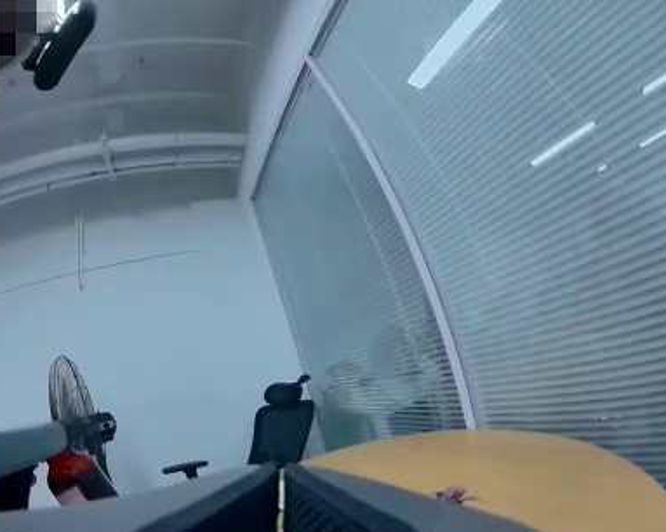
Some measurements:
extra depth of the spot at pixel column 195, row 148 over the spot at pixel column 345, row 190:
67 cm
distance from the spot at pixel column 279, row 148 to the spot at pixel column 345, row 190:
67 cm
the spot at pixel column 386, row 152 / the spot at pixel column 308, row 160 distance:
51 cm
range to the spot at pixel column 308, row 160:
131 cm
the spot at pixel column 287, row 392 distance to camera:
126 cm
the spot at pixel column 98, row 454 depth value:
73 cm
